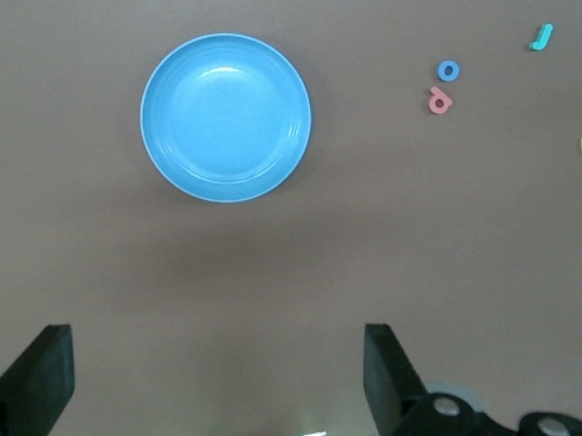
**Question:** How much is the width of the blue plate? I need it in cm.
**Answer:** 19.9

